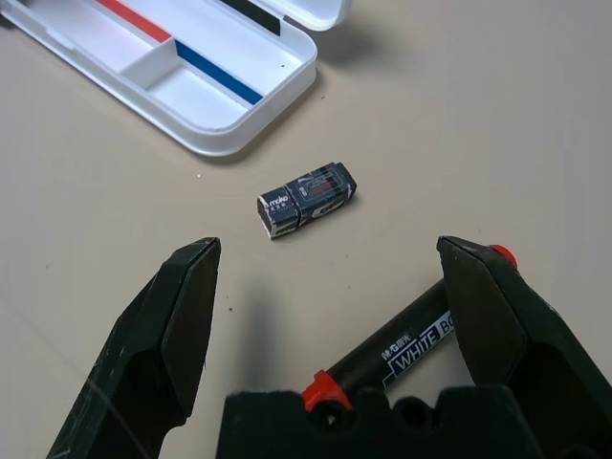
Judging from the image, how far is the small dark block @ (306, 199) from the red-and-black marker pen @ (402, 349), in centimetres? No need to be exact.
Around 7 cm.
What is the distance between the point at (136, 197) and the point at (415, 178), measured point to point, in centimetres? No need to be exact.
Just about 13 cm.
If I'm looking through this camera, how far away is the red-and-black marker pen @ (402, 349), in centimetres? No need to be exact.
The red-and-black marker pen @ (402, 349) sits about 14 cm away.
